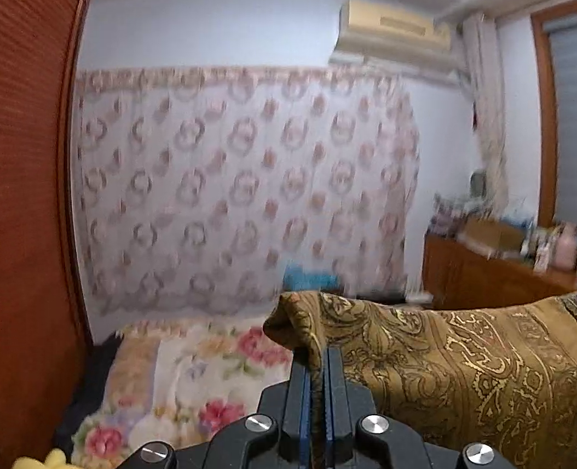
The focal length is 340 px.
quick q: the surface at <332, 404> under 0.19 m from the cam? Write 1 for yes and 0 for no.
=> 1
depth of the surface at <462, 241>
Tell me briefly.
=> Looks like 1.96 m.
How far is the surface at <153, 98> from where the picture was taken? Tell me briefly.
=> Roughly 1.83 m.
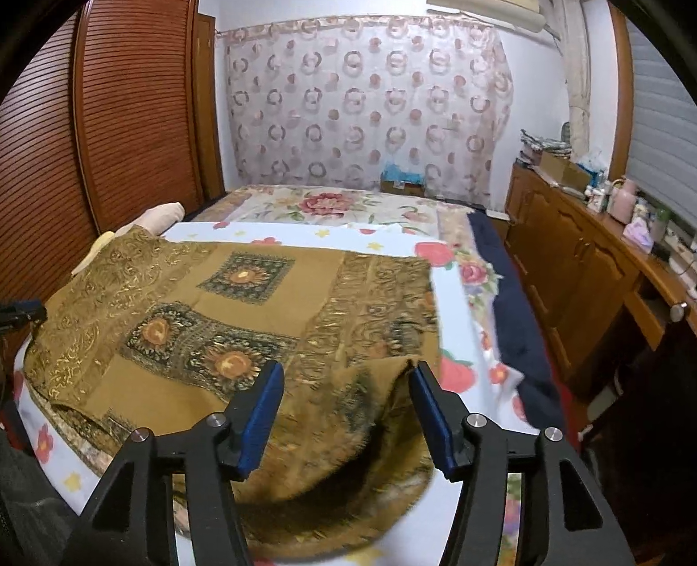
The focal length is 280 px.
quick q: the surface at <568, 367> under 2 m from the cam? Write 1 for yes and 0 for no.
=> 1
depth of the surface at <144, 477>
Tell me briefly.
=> Looks like 0.05 m.
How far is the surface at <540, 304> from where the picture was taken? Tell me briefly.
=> Roughly 1.36 m.
